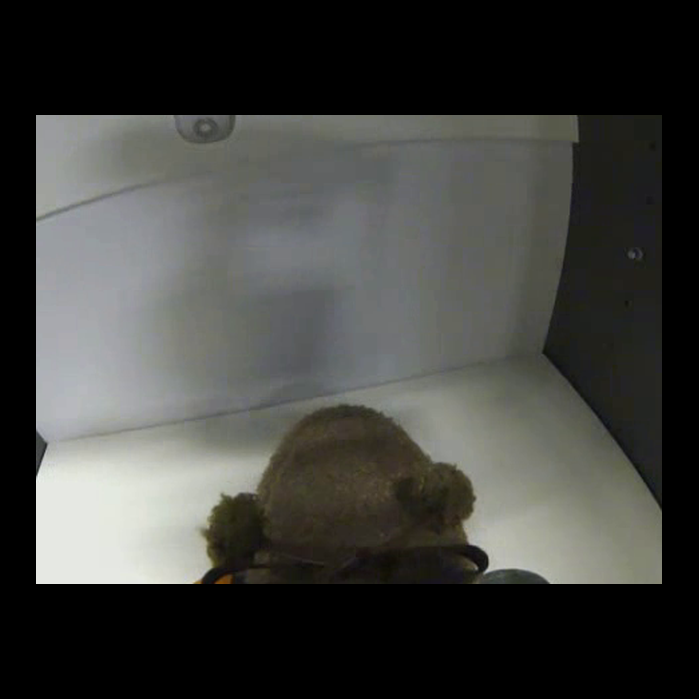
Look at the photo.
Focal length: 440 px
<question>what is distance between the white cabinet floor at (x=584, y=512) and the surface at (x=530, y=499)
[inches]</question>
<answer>1.2</answer>
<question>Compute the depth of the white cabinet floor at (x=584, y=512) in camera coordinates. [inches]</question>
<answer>7.3</answer>
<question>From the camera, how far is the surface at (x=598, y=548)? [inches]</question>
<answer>6.5</answer>
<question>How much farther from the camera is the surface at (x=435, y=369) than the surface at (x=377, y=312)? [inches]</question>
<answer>1.6</answer>
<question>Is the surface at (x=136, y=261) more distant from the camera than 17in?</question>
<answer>no</answer>
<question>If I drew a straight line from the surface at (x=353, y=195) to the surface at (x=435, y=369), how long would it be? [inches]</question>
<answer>5.5</answer>
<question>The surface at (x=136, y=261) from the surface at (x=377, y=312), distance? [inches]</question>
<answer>5.0</answer>
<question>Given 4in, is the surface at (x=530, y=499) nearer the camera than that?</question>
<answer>no</answer>
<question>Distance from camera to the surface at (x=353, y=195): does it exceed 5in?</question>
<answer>yes</answer>
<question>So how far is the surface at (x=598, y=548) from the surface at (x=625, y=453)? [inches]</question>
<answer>2.8</answer>
